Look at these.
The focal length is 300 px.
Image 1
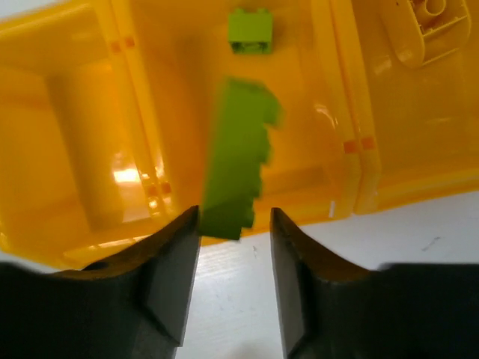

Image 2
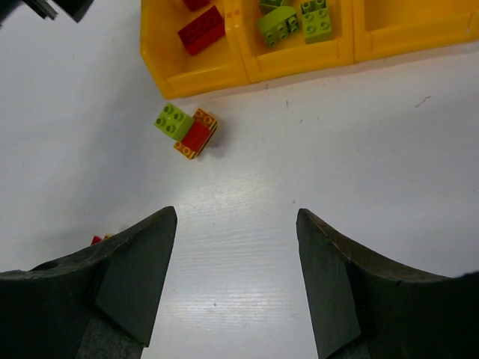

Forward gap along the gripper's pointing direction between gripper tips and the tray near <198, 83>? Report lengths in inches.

9.4 inches.

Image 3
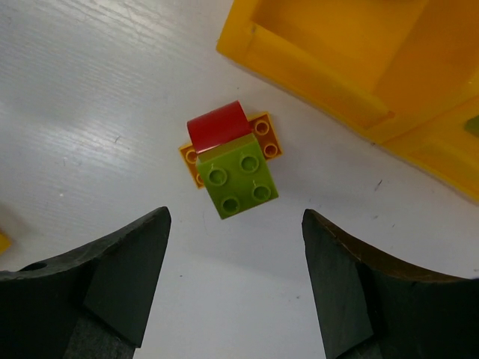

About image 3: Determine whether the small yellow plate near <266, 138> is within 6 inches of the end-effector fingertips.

Yes.

